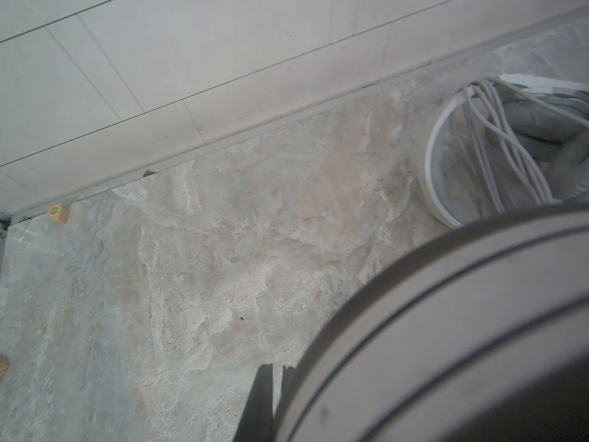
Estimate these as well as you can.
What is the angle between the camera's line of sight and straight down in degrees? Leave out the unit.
26
